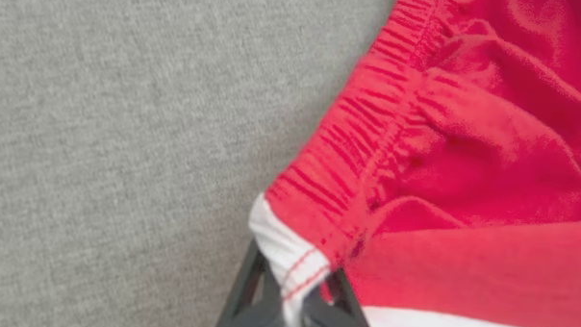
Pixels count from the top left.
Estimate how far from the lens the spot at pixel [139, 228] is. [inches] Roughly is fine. About 5 in
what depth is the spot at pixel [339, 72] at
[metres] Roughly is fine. About 0.17 m
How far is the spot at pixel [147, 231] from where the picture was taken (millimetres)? About 135 mm
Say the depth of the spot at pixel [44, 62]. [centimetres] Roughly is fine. About 15 cm
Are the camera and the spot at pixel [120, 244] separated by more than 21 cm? No
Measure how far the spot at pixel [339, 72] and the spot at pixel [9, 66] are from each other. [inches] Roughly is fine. About 4 in
